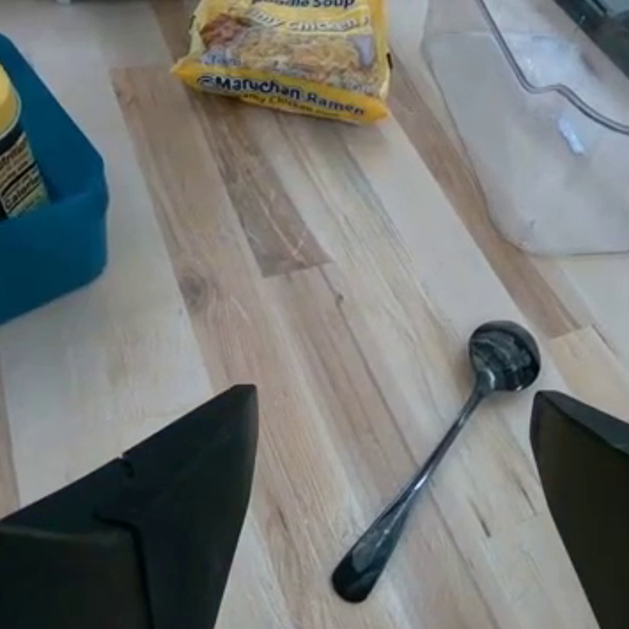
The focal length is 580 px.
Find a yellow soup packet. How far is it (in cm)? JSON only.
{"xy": [282, 57], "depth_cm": 34.9}
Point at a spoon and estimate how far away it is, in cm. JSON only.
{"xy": [442, 443], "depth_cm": 27.3}
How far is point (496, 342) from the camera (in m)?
0.305
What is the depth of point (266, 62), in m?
0.348
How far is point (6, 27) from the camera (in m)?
0.387
